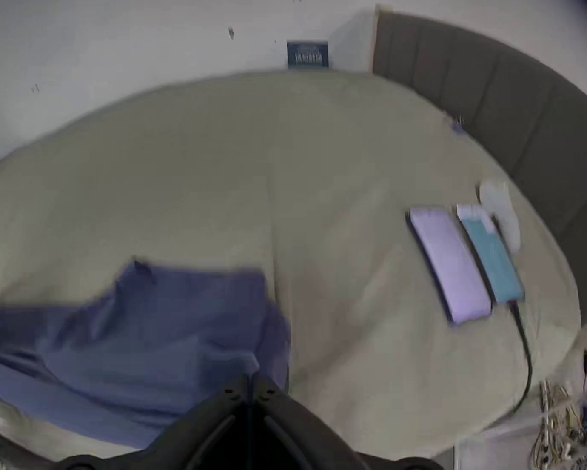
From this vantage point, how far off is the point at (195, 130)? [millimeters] About 445 millimeters.
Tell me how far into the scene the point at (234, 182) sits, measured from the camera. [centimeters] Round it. About 33 centimeters.
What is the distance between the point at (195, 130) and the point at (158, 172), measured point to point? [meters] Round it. About 0.15 meters.
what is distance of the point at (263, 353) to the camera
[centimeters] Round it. About 18 centimeters.
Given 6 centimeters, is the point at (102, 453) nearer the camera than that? No.
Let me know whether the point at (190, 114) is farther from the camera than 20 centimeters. Yes.
